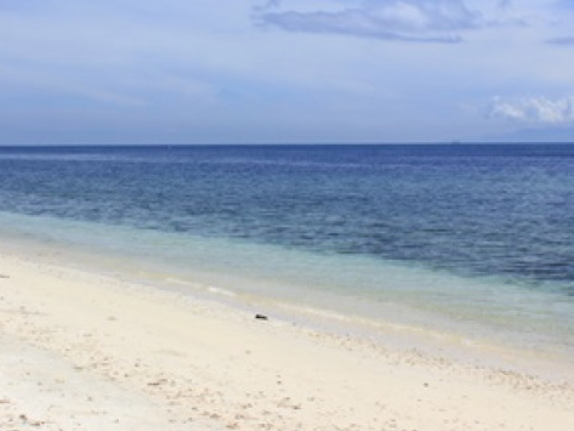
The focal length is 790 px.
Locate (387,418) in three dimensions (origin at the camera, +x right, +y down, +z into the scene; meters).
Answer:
(1.12, 2.30, 9.43)

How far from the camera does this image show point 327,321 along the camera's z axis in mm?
15852

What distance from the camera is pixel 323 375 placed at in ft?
36.7

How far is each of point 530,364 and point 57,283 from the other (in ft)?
33.3

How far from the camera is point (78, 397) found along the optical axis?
8.99 meters

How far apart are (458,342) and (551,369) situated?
1841 mm

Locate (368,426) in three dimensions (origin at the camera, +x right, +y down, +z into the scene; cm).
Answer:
(87, 230, 904)

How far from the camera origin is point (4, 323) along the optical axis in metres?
12.7

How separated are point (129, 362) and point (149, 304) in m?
5.06

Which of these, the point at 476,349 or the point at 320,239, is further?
the point at 320,239

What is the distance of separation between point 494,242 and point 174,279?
12623mm

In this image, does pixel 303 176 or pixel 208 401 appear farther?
pixel 303 176

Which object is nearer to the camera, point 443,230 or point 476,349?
point 476,349

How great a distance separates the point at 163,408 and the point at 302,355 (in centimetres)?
380

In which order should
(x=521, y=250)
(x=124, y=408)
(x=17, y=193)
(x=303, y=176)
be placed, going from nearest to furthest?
(x=124, y=408) → (x=521, y=250) → (x=17, y=193) → (x=303, y=176)

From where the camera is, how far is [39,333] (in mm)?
12248

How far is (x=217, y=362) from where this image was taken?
452 inches

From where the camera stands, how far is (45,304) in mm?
14863

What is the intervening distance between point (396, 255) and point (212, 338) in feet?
41.0

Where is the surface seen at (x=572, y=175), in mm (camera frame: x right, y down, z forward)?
(27382, -4047, 79395)

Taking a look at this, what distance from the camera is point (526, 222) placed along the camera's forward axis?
111 feet

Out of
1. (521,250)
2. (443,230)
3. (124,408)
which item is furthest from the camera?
(443,230)

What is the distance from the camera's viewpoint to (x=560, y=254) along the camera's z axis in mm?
25275
